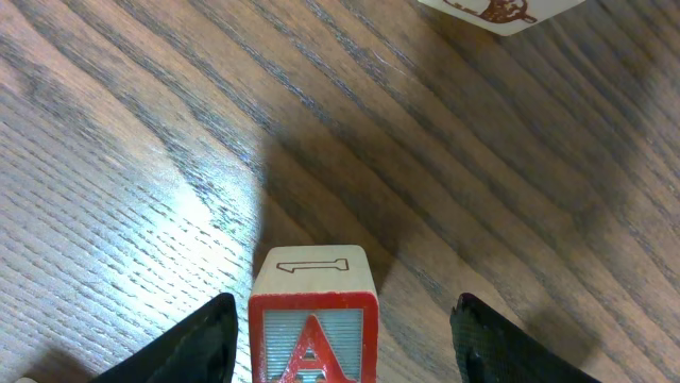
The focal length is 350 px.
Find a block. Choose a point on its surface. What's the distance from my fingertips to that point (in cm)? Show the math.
Where the fingertips would meet: pixel (339, 314), depth: about 9.5 cm
Block: pixel (312, 303), depth: about 7.7 cm
Forward = object depth - fingertip depth = 7.7 - 9.5 = -1.8 cm
Right of the fingertips: about -0.6 cm
Down from the fingertips: about -0.9 cm
Straight-line distance = sqrt(forward^2 + right^2 + down^2) = sqrt((-1.8)^2 + (-0.6)^2 + (-0.9)^2) = 2.1 cm
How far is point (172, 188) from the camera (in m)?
0.101
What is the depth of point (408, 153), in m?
0.103
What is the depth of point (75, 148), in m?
0.098
